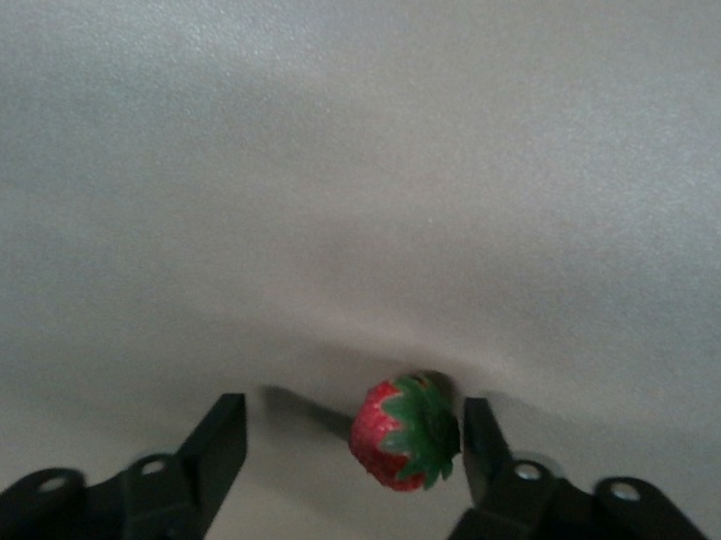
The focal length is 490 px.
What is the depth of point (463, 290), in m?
0.146
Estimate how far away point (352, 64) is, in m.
0.136
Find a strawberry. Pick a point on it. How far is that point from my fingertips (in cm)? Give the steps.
Where the fingertips would meet: pixel (354, 434), depth ≈ 16.4 cm
Strawberry: pixel (403, 434), depth ≈ 13.4 cm
Ahead = object depth - fingertip depth = 13.4 - 16.4 = -3.0 cm
Right of the fingertips ≈ 1.5 cm
Down from the fingertips ≈ -1.1 cm
Distance = sqrt(ahead^2 + right^2 + down^2) = sqrt((-3.0)^2 + 1.5^2 + (-1.1)^2) = 3.5 cm
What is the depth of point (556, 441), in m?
0.152
